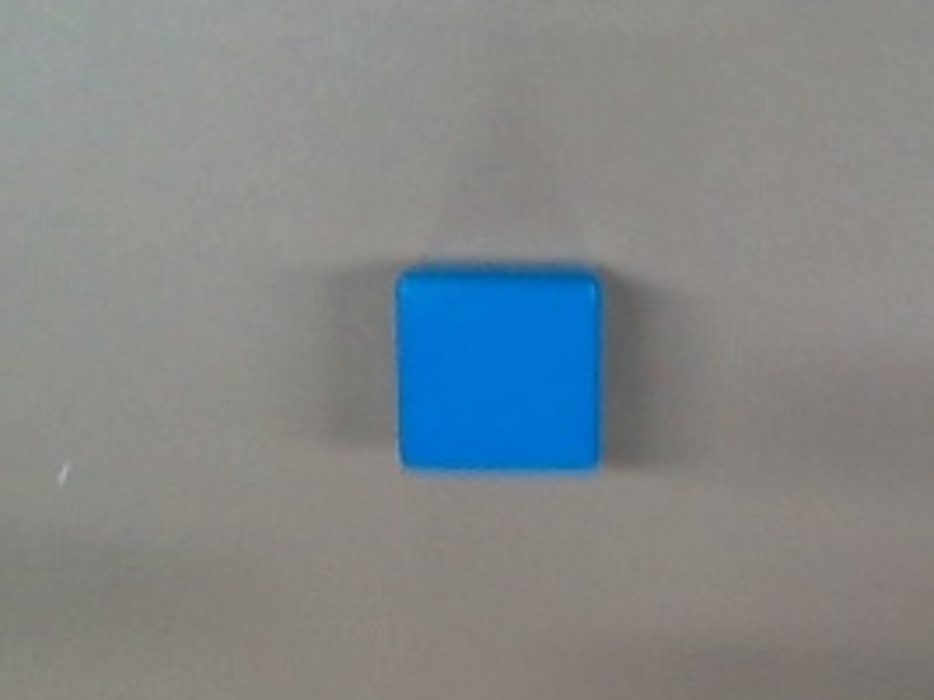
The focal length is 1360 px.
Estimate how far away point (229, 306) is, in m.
0.378
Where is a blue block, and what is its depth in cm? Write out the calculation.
Position in the image: (498, 344)
Endpoints: (498, 267), (498, 470)
Apparent size = 470 - 267 = 203 px
Actual size ≈ 5.1 cm
Distance = focal length * actual size / apparent size = 1360 * 5.1 / 203 = 34.2 cm
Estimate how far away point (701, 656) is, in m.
0.407
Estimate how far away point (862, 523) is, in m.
0.397
